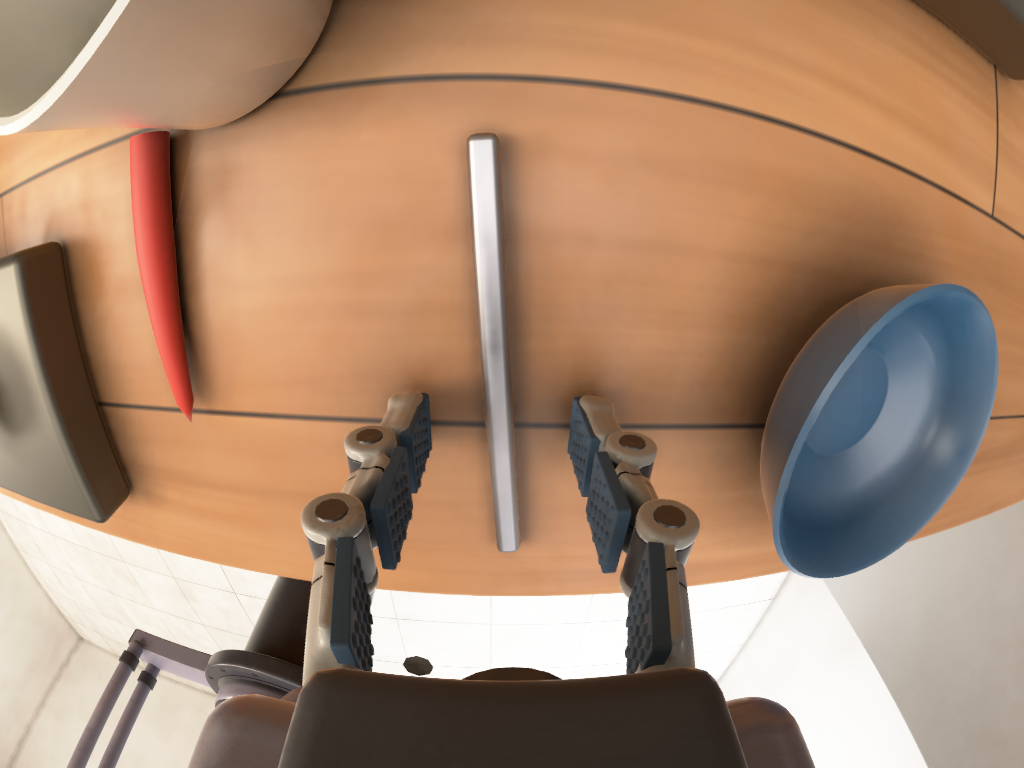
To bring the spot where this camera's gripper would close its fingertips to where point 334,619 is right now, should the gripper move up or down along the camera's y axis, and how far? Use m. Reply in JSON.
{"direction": "down", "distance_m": 0.020}

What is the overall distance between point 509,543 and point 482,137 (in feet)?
0.495

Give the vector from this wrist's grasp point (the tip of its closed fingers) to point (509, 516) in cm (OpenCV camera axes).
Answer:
(0.3, 3.2, 3.2)

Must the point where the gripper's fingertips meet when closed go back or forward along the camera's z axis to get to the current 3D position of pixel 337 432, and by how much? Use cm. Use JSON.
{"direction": "forward", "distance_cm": 2.4}

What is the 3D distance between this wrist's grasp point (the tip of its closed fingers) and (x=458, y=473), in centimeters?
4.0

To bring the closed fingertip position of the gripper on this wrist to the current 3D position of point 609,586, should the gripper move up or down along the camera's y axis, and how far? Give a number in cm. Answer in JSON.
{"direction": "down", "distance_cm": 8.0}

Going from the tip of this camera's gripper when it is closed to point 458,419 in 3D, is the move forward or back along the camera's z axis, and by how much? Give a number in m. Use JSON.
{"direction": "forward", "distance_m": 0.023}

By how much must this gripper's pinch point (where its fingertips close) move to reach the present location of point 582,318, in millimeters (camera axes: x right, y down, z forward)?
(27, -42, 8)

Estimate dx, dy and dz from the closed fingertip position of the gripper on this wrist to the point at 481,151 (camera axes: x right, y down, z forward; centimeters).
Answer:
(-0.5, -8.7, -2.2)

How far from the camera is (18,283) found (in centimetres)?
9.8

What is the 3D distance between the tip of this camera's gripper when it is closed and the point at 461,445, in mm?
31

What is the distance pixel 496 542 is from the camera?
18.0 cm

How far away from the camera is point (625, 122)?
119 mm

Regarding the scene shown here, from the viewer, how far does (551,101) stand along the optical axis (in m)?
0.117

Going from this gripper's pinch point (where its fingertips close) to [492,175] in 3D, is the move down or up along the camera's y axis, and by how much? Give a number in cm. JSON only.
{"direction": "up", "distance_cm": 8.1}

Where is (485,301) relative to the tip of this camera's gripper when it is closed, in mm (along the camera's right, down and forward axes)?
(-5, -46, -3)

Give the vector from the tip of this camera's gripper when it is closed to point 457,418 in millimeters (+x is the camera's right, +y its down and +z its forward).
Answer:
(-16, -8, 22)

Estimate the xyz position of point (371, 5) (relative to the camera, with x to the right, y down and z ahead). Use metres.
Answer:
(-0.044, -0.120, 0.100)
